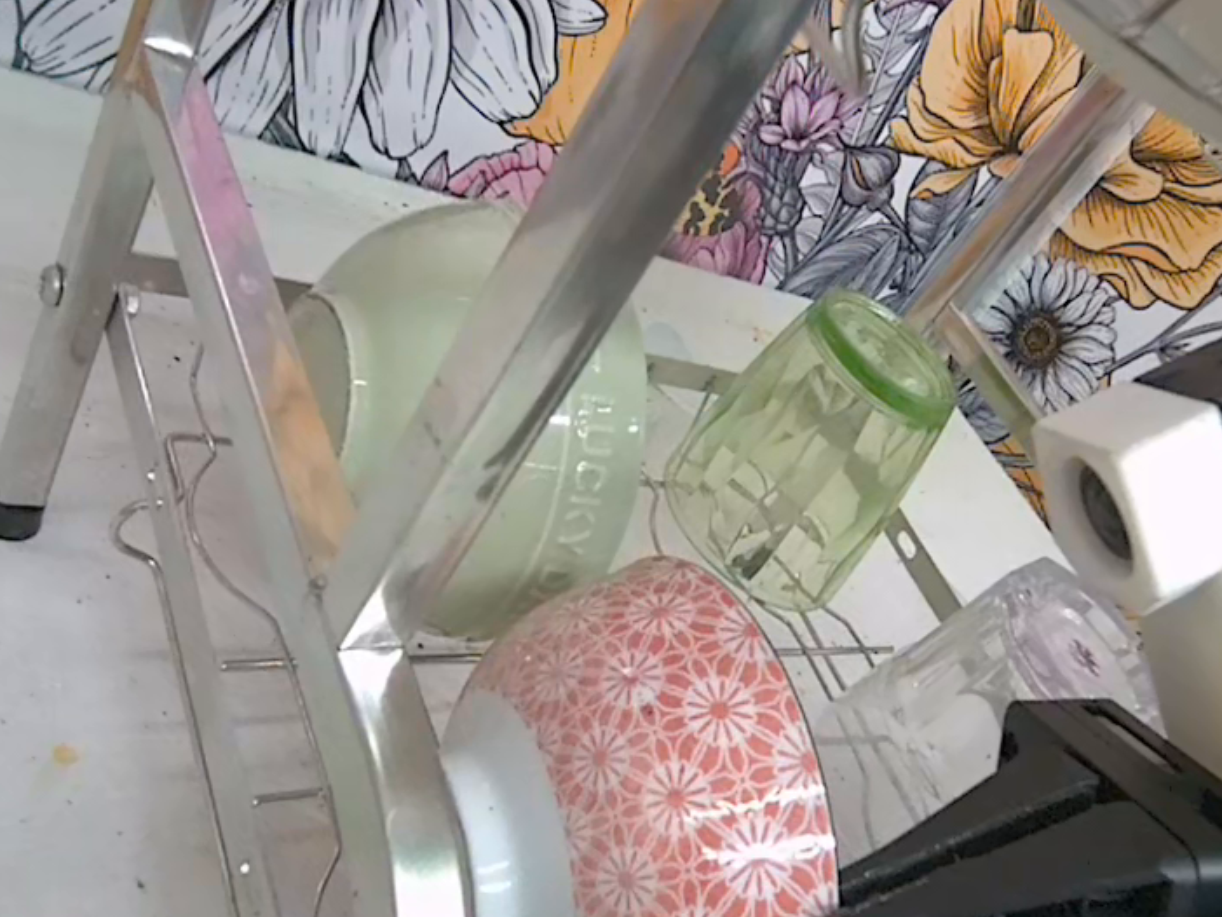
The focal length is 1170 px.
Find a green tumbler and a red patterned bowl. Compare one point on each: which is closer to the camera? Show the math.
Green tumbler: at (804, 452), depth ≈ 41.6 cm
Red patterned bowl: at (640, 677), depth ≈ 22.3 cm
Comparison: 22.3 < 41.6
Answer: red patterned bowl
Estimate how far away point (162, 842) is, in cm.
30.4
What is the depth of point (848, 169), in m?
0.81
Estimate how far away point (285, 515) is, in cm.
19.2
